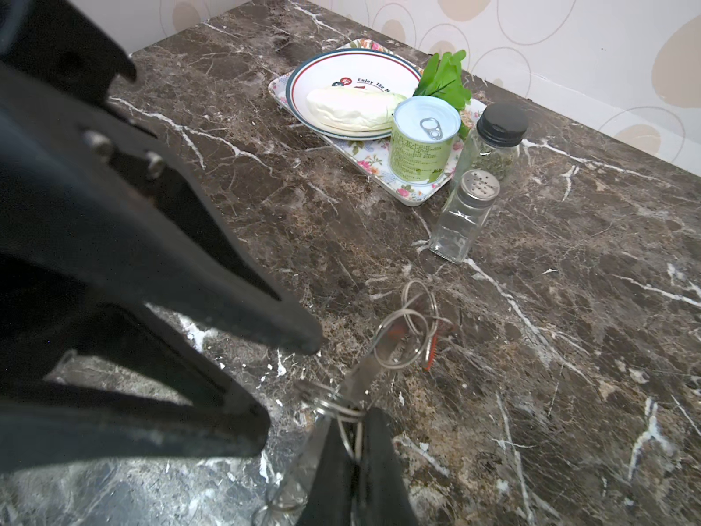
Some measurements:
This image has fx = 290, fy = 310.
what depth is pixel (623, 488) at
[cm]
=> Somewhere near 21.9 centimeters.
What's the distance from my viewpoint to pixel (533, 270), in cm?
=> Maybe 30.8 centimeters.
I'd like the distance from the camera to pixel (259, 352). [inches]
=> Looks like 10.5 inches.
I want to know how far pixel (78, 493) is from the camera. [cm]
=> 22.1 centimeters or so.
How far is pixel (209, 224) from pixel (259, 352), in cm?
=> I get 20.0 centimeters.
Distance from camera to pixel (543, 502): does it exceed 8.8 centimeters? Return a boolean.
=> True
